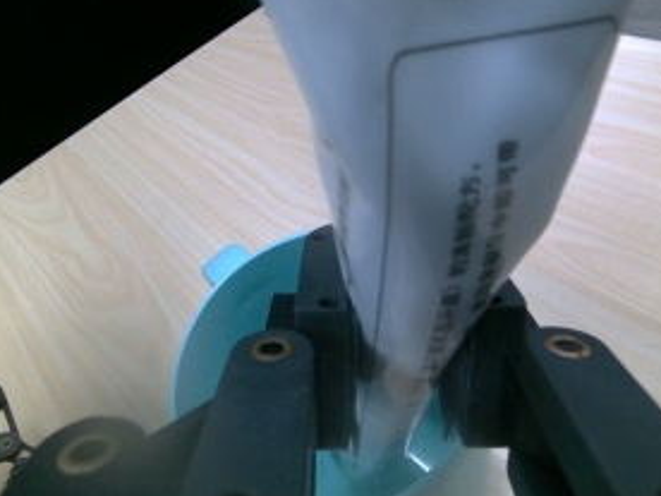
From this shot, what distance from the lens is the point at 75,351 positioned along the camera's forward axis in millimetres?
305

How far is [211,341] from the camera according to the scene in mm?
163

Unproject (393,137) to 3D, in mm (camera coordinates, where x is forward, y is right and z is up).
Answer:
(47, 6, 10)

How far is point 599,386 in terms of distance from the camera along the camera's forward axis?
0.212 feet

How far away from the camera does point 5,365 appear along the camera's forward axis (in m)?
0.315

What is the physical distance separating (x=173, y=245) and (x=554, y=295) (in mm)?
230

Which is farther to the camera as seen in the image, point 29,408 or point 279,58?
point 279,58

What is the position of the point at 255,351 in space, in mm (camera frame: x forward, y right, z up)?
(74, -11, -15)

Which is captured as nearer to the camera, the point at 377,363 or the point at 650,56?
the point at 377,363

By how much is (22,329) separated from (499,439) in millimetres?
333

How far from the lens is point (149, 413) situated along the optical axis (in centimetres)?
26.0

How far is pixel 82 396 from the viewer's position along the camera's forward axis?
0.923ft

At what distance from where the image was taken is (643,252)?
237 mm

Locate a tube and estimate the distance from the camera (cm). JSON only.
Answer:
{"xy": [446, 152], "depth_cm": 4.7}

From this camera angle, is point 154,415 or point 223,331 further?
point 154,415

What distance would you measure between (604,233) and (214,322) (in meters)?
0.193

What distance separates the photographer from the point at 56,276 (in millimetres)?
355

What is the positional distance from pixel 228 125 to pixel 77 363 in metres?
0.211
